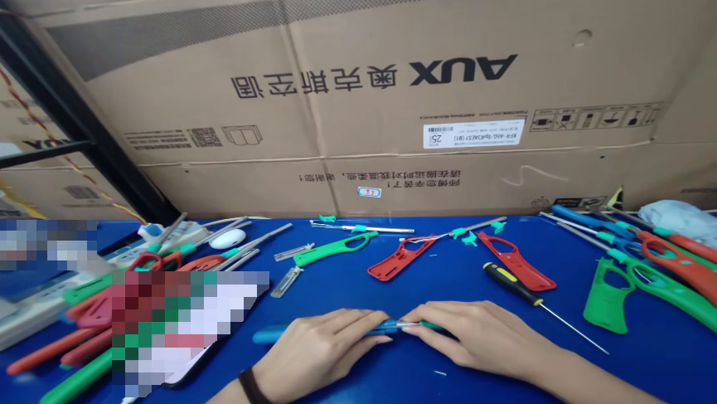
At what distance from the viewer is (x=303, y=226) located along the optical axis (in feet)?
1.76

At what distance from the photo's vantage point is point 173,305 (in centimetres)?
41.5

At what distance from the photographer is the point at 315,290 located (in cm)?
36.2

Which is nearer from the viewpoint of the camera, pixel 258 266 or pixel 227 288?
pixel 258 266

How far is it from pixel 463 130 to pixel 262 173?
0.36m

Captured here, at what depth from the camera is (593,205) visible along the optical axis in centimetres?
46.2

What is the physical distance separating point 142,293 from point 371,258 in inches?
12.40

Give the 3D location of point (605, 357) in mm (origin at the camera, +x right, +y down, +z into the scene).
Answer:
(241, 200, 236)

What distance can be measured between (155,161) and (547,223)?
733 mm

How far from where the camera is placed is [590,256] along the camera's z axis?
36.2 centimetres

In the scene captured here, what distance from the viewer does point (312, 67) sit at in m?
0.37

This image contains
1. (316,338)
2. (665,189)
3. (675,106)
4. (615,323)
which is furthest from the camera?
(665,189)

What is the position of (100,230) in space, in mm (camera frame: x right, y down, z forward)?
(-573, 86, 654)

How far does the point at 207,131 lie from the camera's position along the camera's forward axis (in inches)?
18.23

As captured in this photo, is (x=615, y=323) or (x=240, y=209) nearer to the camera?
(x=615, y=323)

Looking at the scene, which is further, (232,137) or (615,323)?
(232,137)

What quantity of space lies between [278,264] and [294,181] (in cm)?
19.9

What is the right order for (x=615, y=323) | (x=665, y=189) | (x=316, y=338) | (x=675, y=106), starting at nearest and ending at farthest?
(x=316, y=338)
(x=615, y=323)
(x=675, y=106)
(x=665, y=189)

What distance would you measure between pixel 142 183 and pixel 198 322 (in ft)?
1.21

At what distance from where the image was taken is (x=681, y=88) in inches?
12.82

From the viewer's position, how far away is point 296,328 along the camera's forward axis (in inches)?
10.06

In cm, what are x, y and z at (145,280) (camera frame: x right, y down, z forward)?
(-28.6, 14.2, 38.9)

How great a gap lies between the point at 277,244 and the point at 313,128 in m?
0.27
